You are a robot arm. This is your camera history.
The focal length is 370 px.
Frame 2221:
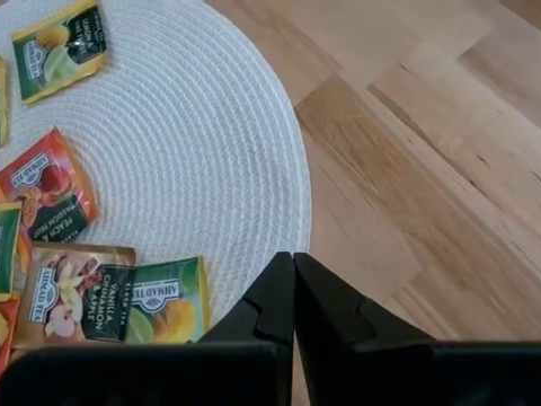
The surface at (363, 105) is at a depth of 21 cm.
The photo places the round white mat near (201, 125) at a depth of 23 cm.
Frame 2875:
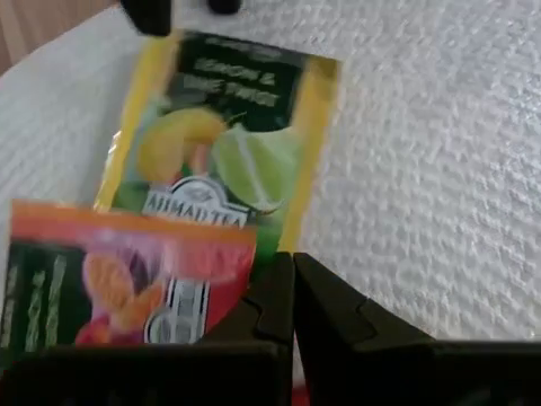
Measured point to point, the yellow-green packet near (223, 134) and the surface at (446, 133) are 7 cm apart.
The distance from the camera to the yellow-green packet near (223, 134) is 12 cm.
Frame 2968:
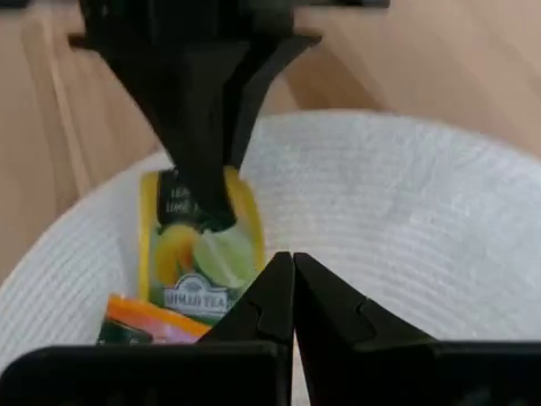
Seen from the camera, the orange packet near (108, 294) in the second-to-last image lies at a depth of 11 cm.
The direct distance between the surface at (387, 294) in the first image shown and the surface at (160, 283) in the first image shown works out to 12 cm.
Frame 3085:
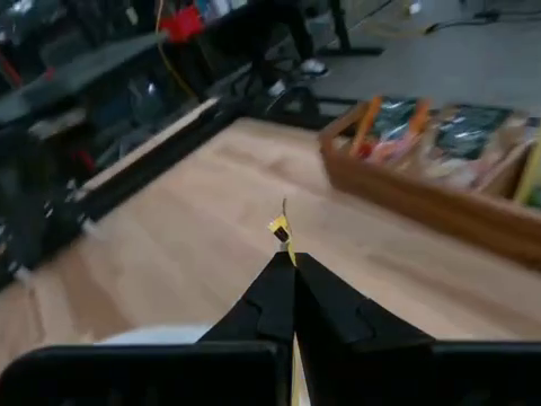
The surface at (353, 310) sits 7 cm from the camera.
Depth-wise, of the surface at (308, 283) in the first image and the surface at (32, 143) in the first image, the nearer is the surface at (308, 283) in the first image.
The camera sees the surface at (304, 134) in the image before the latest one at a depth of 19 cm.
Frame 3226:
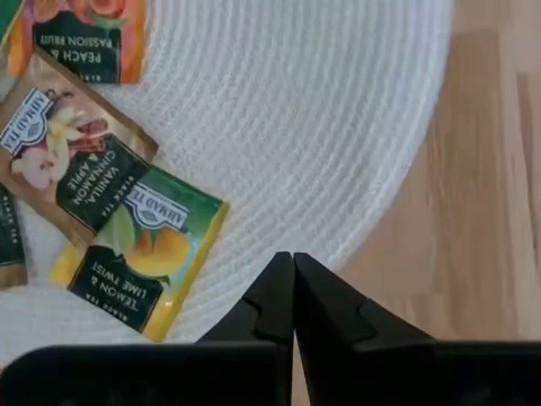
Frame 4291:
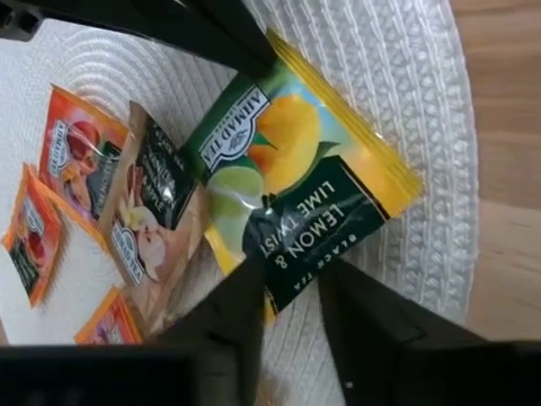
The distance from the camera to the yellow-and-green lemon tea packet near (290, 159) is 12 cm.
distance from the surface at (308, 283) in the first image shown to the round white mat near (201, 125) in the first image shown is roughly 17 cm
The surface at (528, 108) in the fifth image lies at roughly 17 cm from the camera.
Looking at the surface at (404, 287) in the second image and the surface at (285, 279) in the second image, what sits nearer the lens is the surface at (285, 279) in the second image.
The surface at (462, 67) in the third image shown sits 20 cm from the camera.
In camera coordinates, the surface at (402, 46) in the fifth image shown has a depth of 17 cm.
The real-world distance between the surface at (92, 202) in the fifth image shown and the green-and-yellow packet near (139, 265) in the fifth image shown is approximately 4 cm.
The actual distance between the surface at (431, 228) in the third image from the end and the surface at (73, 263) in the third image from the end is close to 44 cm.
